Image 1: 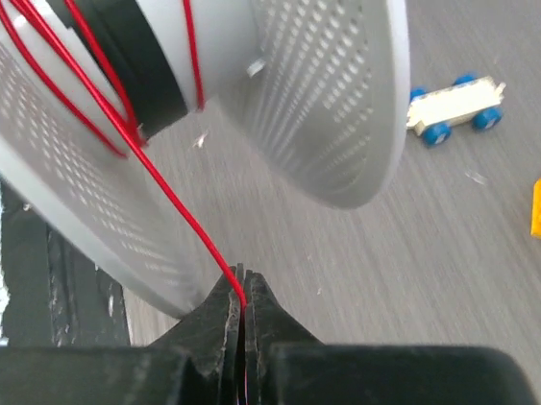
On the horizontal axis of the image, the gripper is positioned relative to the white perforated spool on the left.
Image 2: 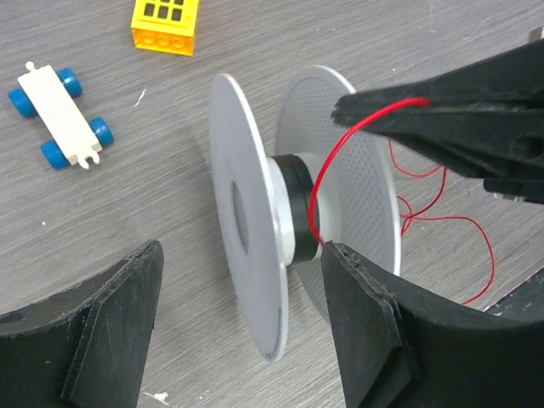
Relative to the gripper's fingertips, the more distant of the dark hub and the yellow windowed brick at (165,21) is the yellow windowed brick.
